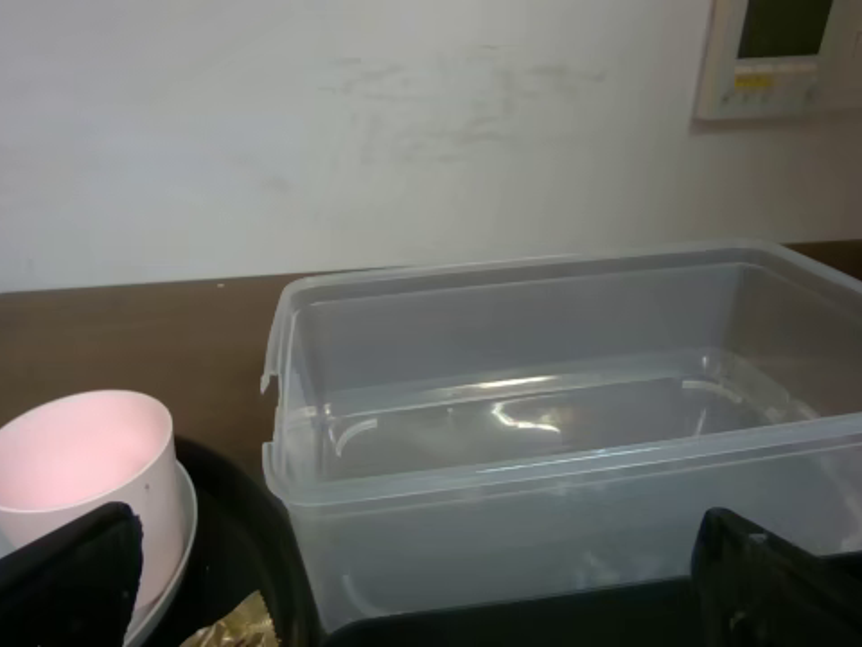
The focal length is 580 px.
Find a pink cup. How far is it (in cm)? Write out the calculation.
Location: (81, 455)
Endpoints: (2, 430), (181, 522)
Apparent size = √((181 - 2)² + (522 - 430)²) = 201 px
True size ≈ 8.7 cm
Distance from the camera = focal length · true size / apparent size = 580 · 8.7 / 201 = 25.1 cm
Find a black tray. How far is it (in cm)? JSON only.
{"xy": [245, 554], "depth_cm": 29.7}
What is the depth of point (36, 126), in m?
0.539
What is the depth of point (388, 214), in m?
0.612
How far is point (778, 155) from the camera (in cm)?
61.7
